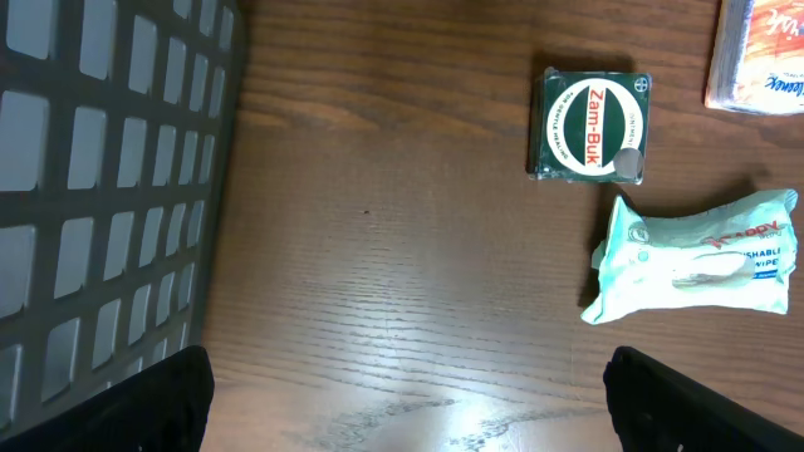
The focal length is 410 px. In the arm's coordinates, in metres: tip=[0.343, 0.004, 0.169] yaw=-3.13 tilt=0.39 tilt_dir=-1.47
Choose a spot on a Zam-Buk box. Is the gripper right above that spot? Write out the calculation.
Zam-Buk box: at (589, 124)
Where the gripper would land: (412, 259)
Offset right in the image ≈ 0.102 m
Offset up in the image ≈ 0.084 m
Image right, in the arm's axes = (cos(yaw), sin(yaw)) = (cos(-3.13), sin(-3.13)) = (-1.000, -0.012)
Image up, in the arm's axes = (-sin(yaw), cos(yaw)) = (0.012, -1.000)
Move = offset right · image right + offset up · image up = 0.102 · (-1.000, -0.012) + 0.084 · (0.012, -1.000) = (-0.101, -0.085) m
Goal = tip + move = (0.343, 0.004) + (-0.101, -0.085) = (0.242, -0.081) m
Length of the move = √((-0.101)² + (-0.085)²) = 0.132 m
Lined up (within 0.02 m)? 0.132 ≥ 0.02, so no
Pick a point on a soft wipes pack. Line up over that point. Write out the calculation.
Soft wipes pack: at (694, 255)
Where the gripper would land: (412, 259)
Offset right in the image ≈ 0.158 m
Offset up in the image ≈ 0.010 m
Image right, in the arm's axes = (cos(yaw), sin(yaw)) = (cos(-3.13), sin(-3.13)) = (-1.000, -0.012)
Image up, in the arm's axes = (-sin(yaw), cos(yaw)) = (0.012, -1.000)
Move = offset right · image right + offset up · image up = 0.158 · (-1.000, -0.012) + 0.010 · (0.012, -1.000) = (-0.158, -0.012) m
Goal = tip + move = (0.343, 0.004) + (-0.158, -0.012) = (0.185, -0.008) m
Length of the move = √((-0.158)² + (-0.012)²) = 0.158 m
Lined up before the move (within 0.02 m)? 0.158 ≥ 0.02, so no
